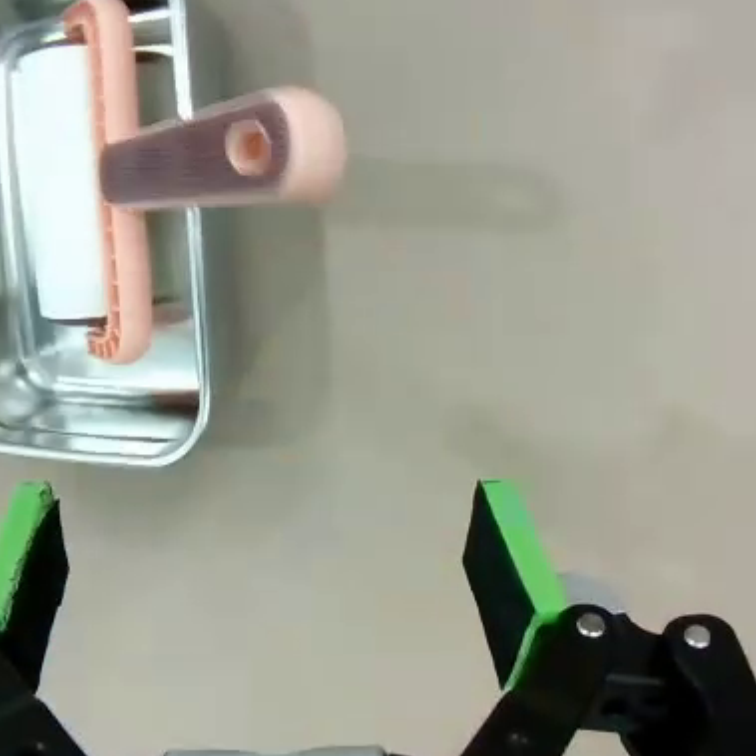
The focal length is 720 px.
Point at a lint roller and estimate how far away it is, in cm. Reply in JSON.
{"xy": [272, 144], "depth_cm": 15.1}
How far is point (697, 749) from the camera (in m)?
0.071
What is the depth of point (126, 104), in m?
0.234
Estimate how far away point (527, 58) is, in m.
0.236
